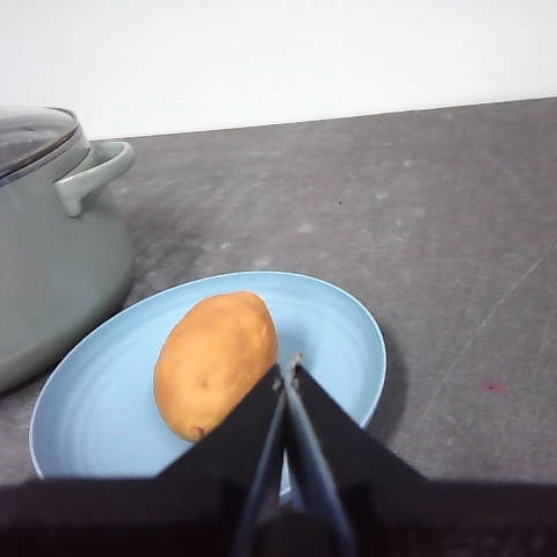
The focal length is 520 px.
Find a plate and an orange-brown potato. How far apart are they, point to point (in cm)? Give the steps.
Plate: pixel (98, 426), depth: about 30.2 cm
Orange-brown potato: pixel (219, 351), depth: about 26.0 cm
Difference across the image: about 9.0 cm
Depth difference = 30.2 - 26.0 = 4.2 cm
Straight-line distance = sqrt(difference across the image^2 + depth difference^2) = sqrt(9.0^2 + 4.2^2) = 9.9 cm
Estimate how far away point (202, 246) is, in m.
0.49
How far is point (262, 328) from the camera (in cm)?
28.1
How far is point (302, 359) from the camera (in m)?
0.32
